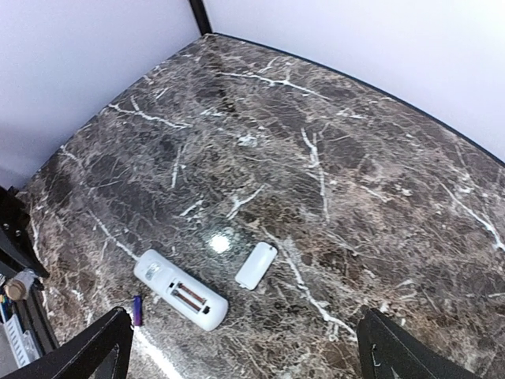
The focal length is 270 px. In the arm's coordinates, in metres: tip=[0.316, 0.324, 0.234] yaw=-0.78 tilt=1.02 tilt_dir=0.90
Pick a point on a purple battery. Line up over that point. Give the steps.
Purple battery: at (137, 300)
Where the gripper would land: (281, 337)
Error right in the picture ≈ -0.189 m
Error up in the picture ≈ 0.042 m
Picture right, in the arm's axes = (cos(yaw), sin(yaw)) = (cos(-0.78), sin(-0.78)) = (0.711, -0.703)
Picture up, in the arm's axes = (-sin(yaw), cos(yaw)) = (0.703, 0.711)
Move = error right × picture right + error up × picture up = -0.189 × (0.711, -0.703) + 0.042 × (0.703, 0.711) = (-0.105, 0.163) m
Target = tip + move = (0.316, 0.324) + (-0.105, 0.163) = (0.211, 0.487) m
Distance to move = √((-0.105)² + 0.163²) = 0.194 m
Lined up before moving (within 0.02 m)? 0.194 ≥ 0.02, so no
